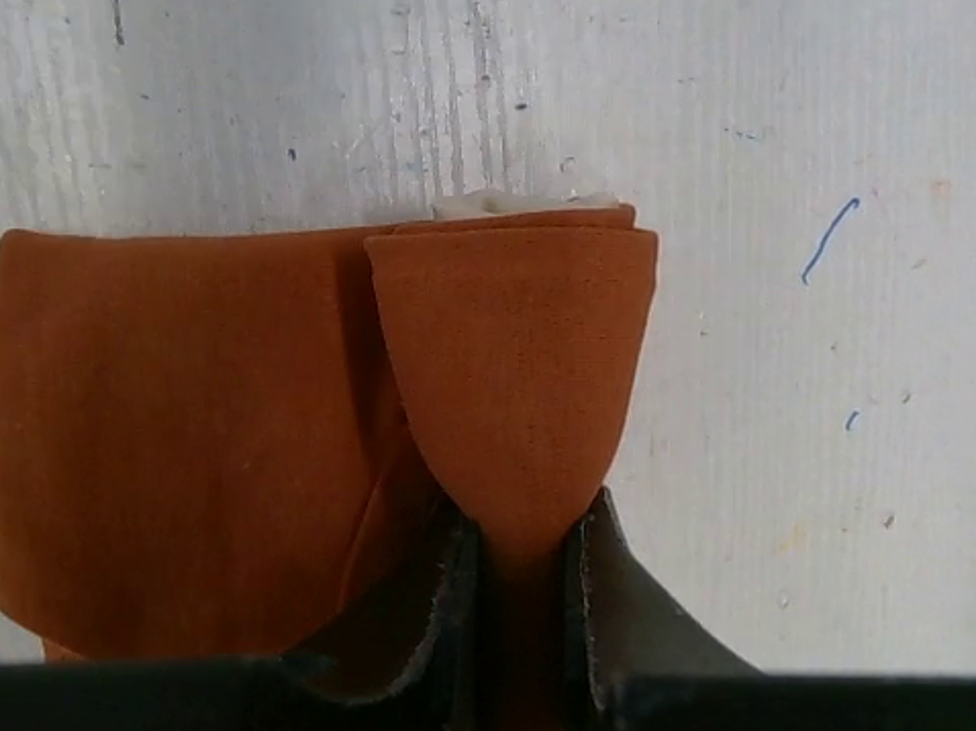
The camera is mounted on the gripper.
Input: To grab the rust-orange cloth underwear near (203, 423), do I steer left or right?
Output: left
